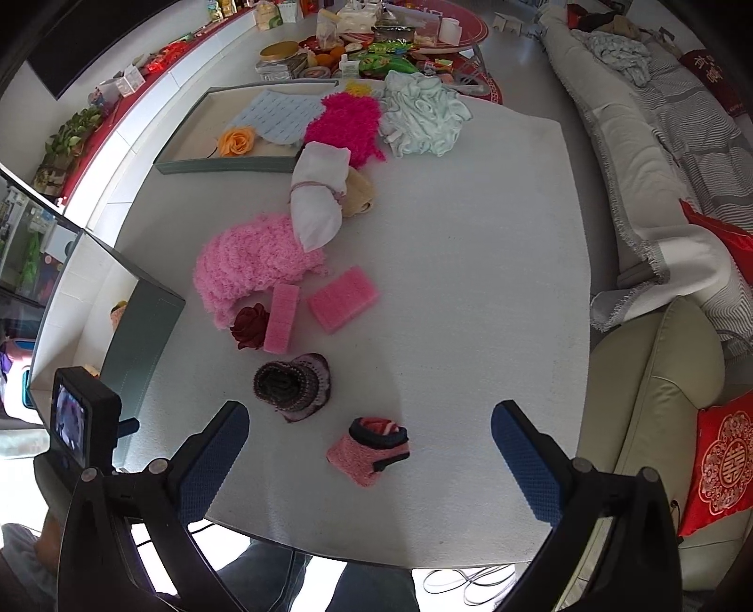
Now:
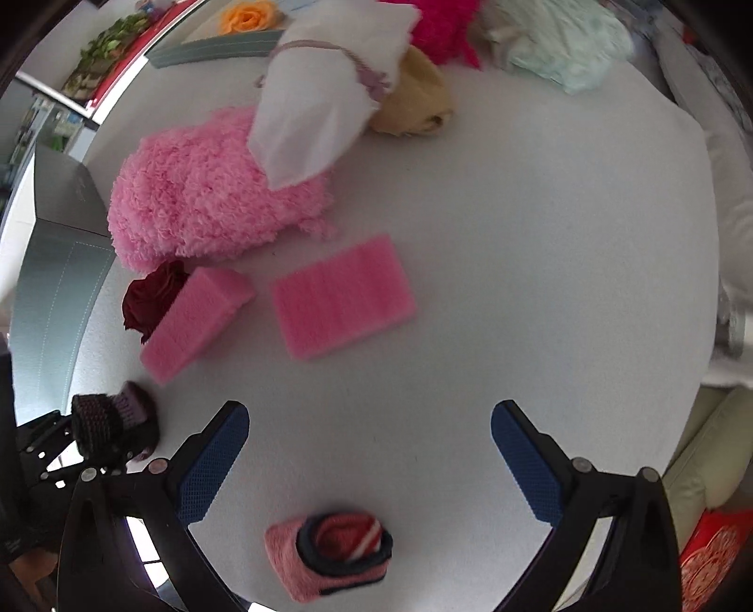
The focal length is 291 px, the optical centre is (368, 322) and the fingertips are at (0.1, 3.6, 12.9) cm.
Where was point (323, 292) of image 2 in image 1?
[334, 297]
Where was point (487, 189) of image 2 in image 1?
[400, 233]
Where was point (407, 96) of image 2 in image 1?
[351, 196]
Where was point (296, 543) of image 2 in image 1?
[349, 432]
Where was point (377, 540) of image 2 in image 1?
[395, 427]
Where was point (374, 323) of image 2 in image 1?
[360, 307]
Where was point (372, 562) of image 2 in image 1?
[397, 437]
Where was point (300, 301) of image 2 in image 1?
[324, 303]
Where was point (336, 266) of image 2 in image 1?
[338, 284]
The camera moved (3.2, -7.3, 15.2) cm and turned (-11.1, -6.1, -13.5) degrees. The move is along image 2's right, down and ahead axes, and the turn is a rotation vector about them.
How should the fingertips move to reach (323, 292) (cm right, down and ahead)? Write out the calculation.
In image 1: (334, 297)
Lens distortion: small
Corrected for the turn = (334, 297) rotated by (11.1, 6.1, 13.5) degrees = (378, 235)
Parallax in y = 235 - 292 = -57 px
Pixels from centre = 235 - 322 = -87 px
Depth = (focal length * move down - pixels from centre * move ahead) / parallax = (291 * (-7.3) - (-87) * 15.2) / (-57) = (-2124.3 - (-1322.4)) / (-57) = -801.9 / (-57) = 14.1 cm
Right of the camera = (x - centre x) * depth / focal length = (323 - 368) * 14.1 / 291 = -2.2 cm
Down from the camera = (y - centre y) * depth / focal length = (292 - 322) * 14.1 / 291 = -1.5 cm
From the fingertips = (right, down, depth) - fingertips = (-2.2, -1.5, 14.1) - (0.1, 3.6, 12.9) = (-2.3, -5.1, 1.2) cm
Is that point where the fingertips would close? no
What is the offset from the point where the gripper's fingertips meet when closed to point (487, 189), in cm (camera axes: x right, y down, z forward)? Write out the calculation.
In image 1: (400, 233)
Lens distortion: too large to triangulate
Depth by eye ~ 15.0 cm
Right of the camera ~ 7.1 cm
Down from the camera ~ -7.9 cm
From the fingertips = (right, down, depth) - fingertips = (7.1, -7.9, 15.0) - (0.1, 3.6, 12.9) = (7.0, -11.5, 2.1) cm
Is that point where the fingertips would close? no
